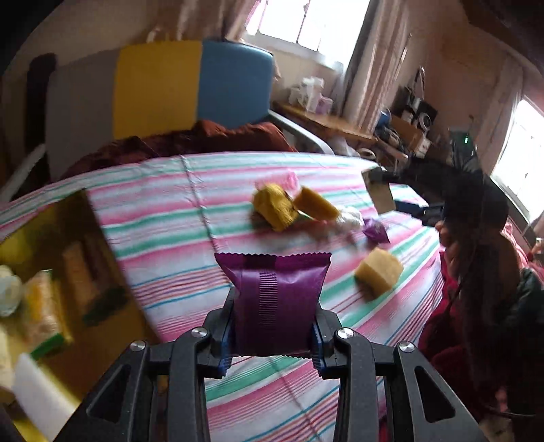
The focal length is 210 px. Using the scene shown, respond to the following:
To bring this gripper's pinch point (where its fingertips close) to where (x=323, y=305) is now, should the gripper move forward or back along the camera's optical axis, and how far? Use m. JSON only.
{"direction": "forward", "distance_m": 0.099}

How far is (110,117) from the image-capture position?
56.4 cm

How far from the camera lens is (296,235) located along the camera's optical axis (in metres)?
0.31

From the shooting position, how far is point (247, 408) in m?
0.13

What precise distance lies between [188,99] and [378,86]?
1.40 meters

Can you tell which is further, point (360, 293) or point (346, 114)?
point (346, 114)

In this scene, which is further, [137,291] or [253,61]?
[253,61]

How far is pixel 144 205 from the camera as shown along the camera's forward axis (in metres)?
0.28

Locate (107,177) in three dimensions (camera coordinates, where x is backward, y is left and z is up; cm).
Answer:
(-30.4, 32.1, 11.8)

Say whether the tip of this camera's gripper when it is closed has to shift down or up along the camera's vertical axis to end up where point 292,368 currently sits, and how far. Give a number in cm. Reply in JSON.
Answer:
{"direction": "down", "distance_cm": 8.9}

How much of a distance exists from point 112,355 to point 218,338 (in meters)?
0.16

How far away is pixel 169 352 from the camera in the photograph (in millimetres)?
67

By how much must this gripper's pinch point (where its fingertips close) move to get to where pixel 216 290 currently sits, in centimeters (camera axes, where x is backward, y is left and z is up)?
(-8.2, 5.8, -2.2)

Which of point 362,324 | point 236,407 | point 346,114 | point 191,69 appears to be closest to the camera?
point 236,407

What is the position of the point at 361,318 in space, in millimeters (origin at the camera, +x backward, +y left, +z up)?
(-225, -111, -100)

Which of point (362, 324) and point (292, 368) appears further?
point (362, 324)

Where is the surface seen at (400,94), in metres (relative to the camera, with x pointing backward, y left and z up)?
(-1.601, -1.472, 1.619)

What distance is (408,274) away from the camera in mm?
305

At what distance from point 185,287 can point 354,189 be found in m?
0.45

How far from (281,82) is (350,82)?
59.2cm

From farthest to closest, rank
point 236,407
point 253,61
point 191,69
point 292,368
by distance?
1. point 253,61
2. point 191,69
3. point 292,368
4. point 236,407

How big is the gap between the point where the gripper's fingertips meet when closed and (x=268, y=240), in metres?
0.16

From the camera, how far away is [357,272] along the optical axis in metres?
0.27

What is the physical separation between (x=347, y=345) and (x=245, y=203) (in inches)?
11.50

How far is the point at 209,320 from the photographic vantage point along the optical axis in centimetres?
8.6

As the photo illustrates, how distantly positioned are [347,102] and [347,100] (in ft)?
0.06

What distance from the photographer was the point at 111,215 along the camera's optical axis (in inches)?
9.62
